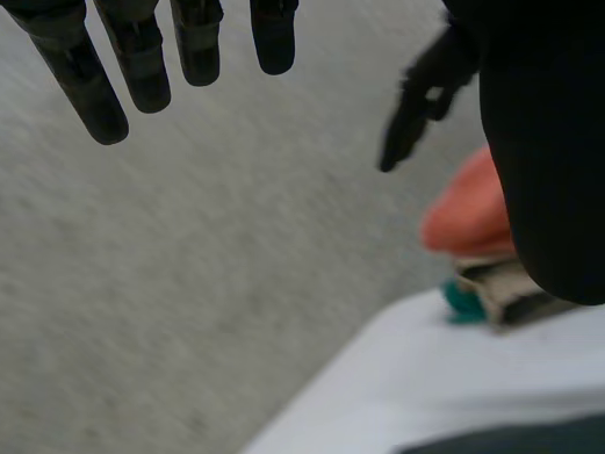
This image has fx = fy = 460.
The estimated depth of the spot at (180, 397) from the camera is 23.9in.
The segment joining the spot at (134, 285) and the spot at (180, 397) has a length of 6.6in.
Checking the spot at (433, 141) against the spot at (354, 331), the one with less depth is the spot at (354, 331).
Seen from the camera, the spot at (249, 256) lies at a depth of 29.6in.
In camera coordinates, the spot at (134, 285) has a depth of 24.6in.
